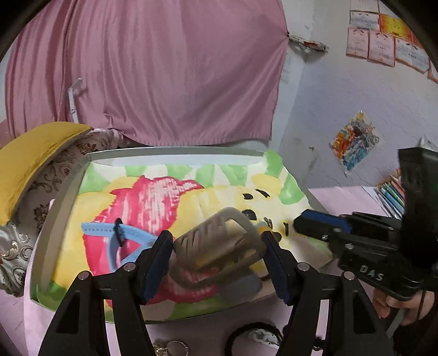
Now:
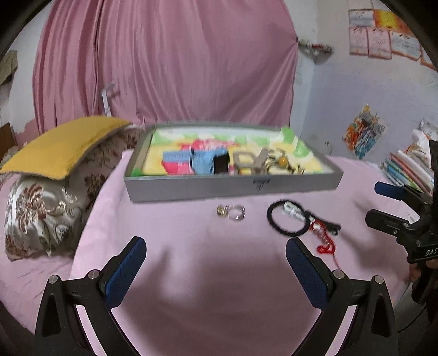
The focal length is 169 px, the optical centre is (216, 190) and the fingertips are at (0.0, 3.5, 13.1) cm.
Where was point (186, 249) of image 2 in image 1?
out of view
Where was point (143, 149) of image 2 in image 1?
[66, 201]
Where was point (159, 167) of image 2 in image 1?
[80, 247]
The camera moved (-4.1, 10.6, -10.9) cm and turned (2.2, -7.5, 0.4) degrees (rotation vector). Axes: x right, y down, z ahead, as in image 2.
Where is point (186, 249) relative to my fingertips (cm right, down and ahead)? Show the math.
In image 1: out of view, so can't triangulate
Depth by eye: about 15.1 cm
Right of the camera: about -2.8 cm
Down from the camera: about 5.5 cm
From the fingertips = (right, down, depth) - fingertips = (-2.8, 5.5, 15.1) - (0.0, 3.5, 13.1) = (-2.8, 2.0, 2.0) cm
Would closing now pinch that exact spot? no
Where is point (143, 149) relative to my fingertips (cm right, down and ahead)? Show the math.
In image 1: (66, 201)
Lens distortion: too large to triangulate
Depth by eye: about 28.0 cm
Right of the camera: about -13.2 cm
Down from the camera: about -7.6 cm
From the fingertips = (right, down, depth) - fingertips = (-13.2, -7.6, 28.0) - (0.0, 3.5, 13.1) = (-13.2, -11.1, 14.9) cm
Would closing now pinch that exact spot? no
